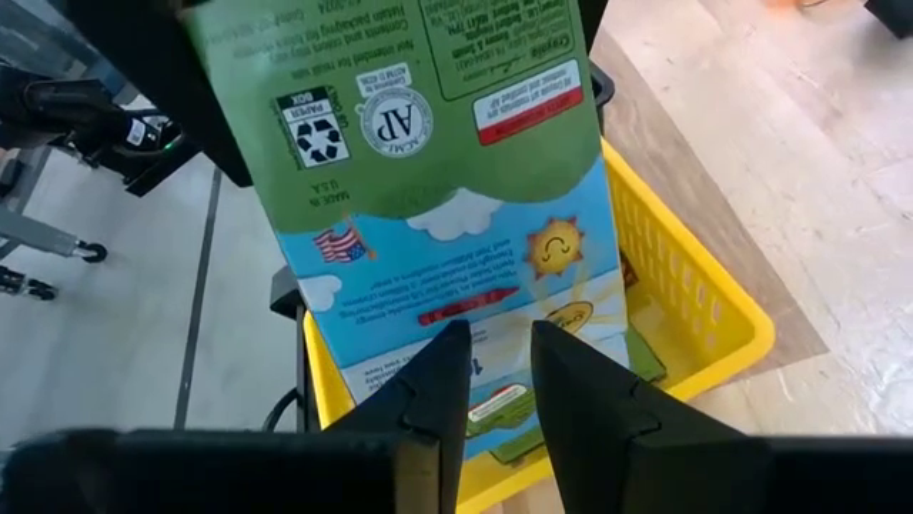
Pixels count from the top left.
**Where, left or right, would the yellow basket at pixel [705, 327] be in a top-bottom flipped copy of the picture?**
right

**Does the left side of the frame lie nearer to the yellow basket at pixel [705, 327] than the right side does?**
no

